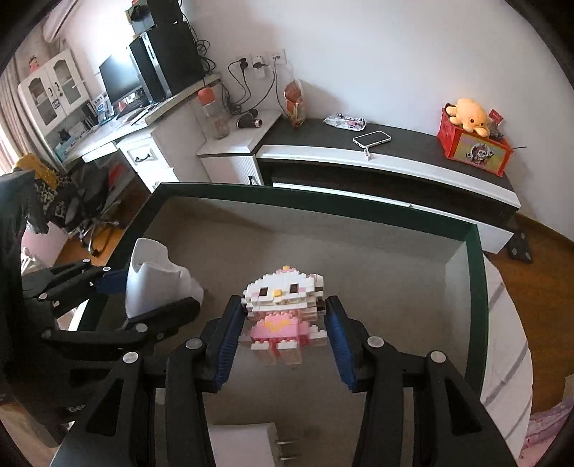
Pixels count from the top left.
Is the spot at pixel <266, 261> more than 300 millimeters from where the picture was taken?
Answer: no
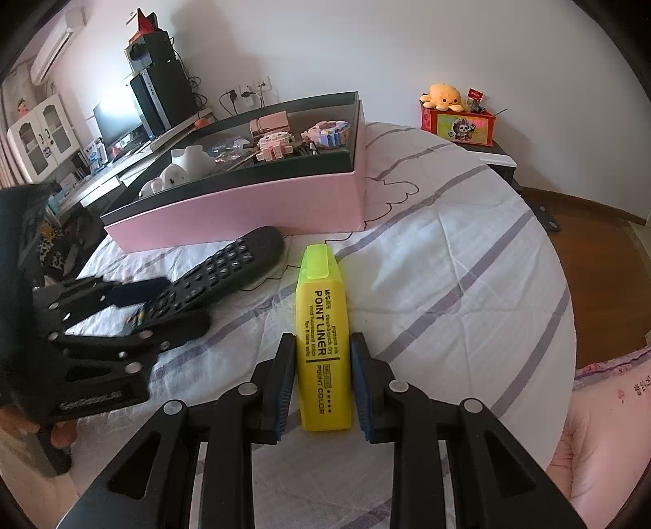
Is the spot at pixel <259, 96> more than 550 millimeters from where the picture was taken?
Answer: yes
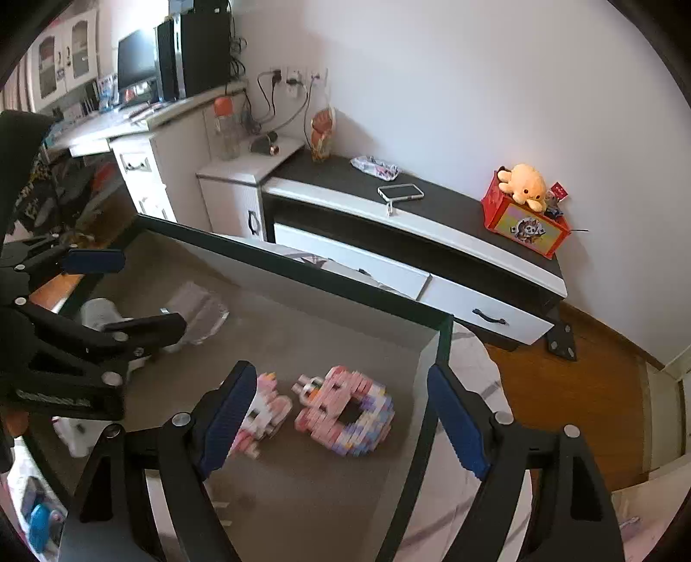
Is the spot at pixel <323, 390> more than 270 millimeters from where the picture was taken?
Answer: no
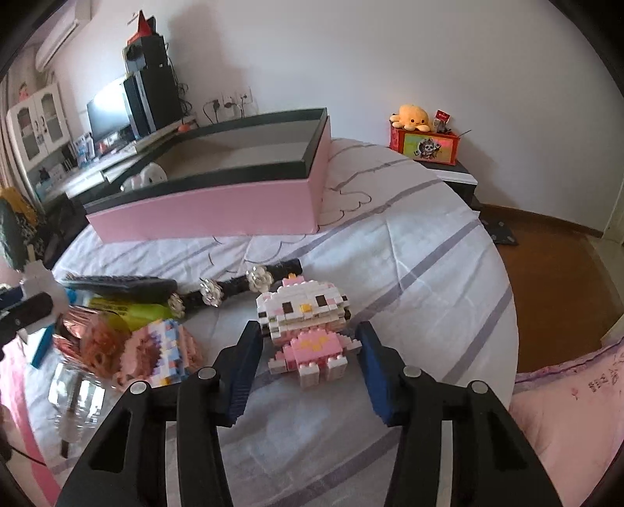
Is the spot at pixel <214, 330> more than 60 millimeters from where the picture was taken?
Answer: yes
